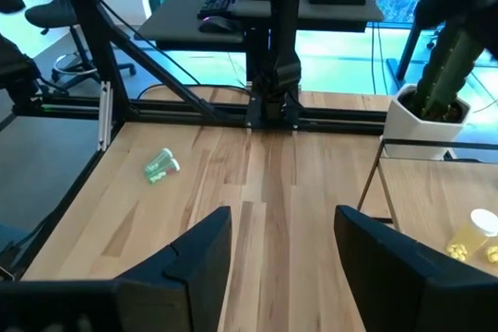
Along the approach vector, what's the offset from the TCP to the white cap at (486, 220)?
146 mm or so.
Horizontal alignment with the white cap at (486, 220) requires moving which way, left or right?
Right.
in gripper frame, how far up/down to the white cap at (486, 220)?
Move 91 mm down.
